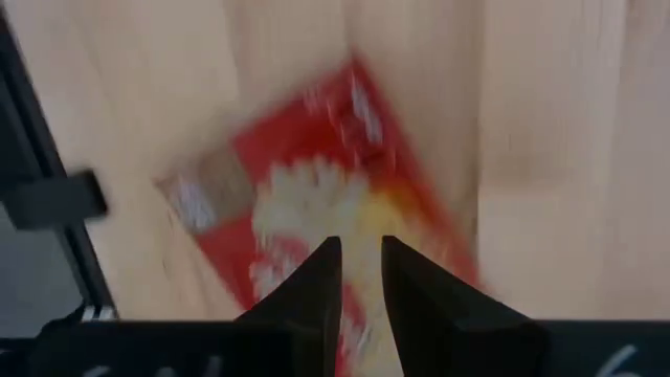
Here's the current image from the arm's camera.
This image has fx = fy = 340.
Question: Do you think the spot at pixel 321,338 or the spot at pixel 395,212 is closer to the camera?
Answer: the spot at pixel 321,338

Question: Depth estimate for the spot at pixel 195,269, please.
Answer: ~0.171 m

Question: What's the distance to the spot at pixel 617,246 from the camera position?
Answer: ~0.129 m

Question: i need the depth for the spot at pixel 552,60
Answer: ~0.115 m

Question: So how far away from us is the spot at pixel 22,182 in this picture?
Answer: ~0.169 m

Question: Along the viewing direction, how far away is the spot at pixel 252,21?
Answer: ~0.129 m

